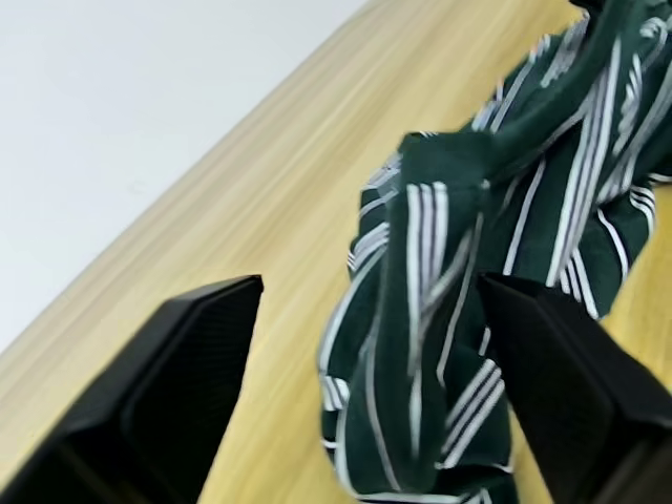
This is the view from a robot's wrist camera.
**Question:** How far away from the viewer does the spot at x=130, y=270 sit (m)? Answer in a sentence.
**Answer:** It's about 0.470 meters away.

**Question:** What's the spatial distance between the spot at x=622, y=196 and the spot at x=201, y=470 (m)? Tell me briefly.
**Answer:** About 0.212 meters apart.

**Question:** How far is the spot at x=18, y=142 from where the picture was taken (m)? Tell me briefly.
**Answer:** Looks like 0.453 meters.

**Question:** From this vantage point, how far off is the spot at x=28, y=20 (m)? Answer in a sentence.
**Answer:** The spot at x=28, y=20 sits about 0.429 meters away.

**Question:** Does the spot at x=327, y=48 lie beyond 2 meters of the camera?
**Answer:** No

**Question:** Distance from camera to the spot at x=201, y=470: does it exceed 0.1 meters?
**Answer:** No

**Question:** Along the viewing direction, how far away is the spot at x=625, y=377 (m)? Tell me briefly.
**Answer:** 0.051 meters.

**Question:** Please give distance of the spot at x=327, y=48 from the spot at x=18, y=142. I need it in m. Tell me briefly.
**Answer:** 0.608 meters

